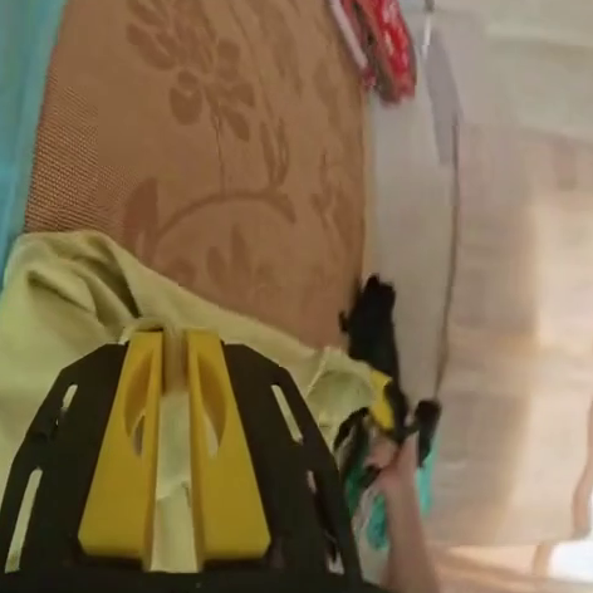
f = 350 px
Q: What depth does the camera see point (53, 148) at? Give it in meters.
A: 0.15 meters
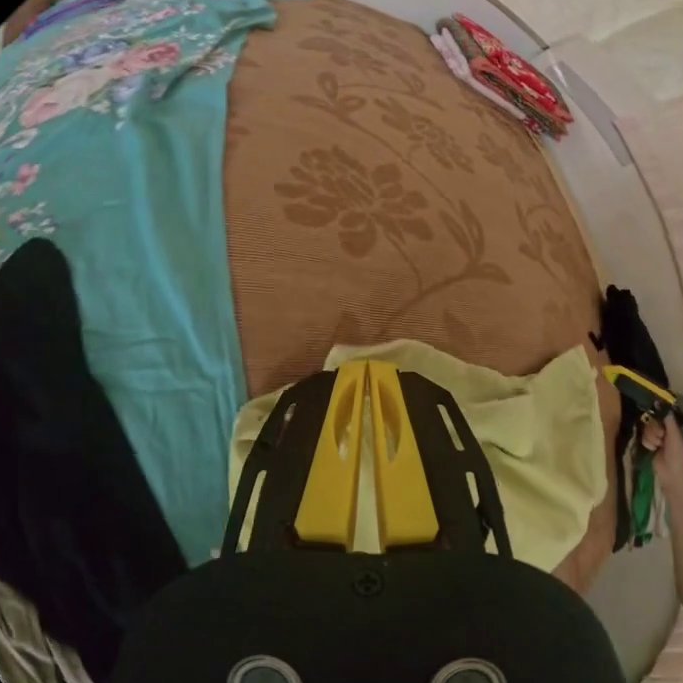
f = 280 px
Q: What depth does the camera see point (316, 292) at? Give it in meters.
A: 0.25 meters
